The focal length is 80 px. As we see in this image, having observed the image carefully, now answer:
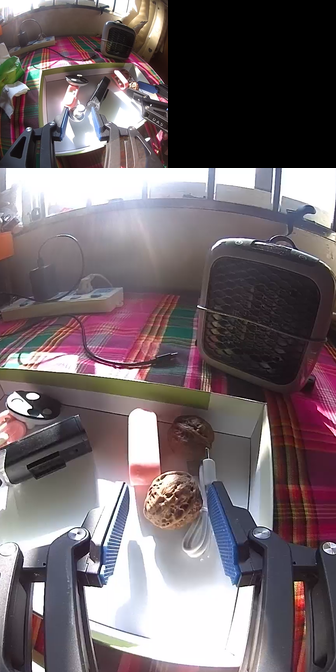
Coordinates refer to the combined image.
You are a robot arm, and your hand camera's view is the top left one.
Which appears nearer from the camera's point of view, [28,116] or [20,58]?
[28,116]

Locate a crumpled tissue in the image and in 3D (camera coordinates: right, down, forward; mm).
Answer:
[12, 95], at (-126, 19, 98)

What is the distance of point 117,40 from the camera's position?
0.21m

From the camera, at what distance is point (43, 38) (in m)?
0.30

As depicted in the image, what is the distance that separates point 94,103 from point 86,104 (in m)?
0.02

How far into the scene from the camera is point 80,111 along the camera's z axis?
0.10 metres

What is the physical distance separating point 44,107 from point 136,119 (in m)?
0.18

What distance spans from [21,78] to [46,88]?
0.305 feet

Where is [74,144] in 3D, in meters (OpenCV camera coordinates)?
(-0.014, 0.090, 0.094)

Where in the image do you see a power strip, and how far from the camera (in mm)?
(33, 44), 263 mm

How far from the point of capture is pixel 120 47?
22.7 centimetres

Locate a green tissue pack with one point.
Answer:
(2, 73)

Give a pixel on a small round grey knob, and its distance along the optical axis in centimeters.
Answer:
(78,113), 10.5 centimeters

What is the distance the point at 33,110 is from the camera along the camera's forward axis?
12.1 centimetres

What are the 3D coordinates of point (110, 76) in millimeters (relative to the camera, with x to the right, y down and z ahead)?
(69, -20, 199)

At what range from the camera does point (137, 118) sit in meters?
0.13

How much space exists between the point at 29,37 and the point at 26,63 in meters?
0.29

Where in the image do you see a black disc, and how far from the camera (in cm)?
(74, 79), 14.6 cm

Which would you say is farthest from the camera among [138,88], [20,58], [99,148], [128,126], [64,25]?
[64,25]

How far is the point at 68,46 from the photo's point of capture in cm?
29.9

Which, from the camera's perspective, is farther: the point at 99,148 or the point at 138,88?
the point at 138,88

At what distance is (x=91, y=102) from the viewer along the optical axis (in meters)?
0.12
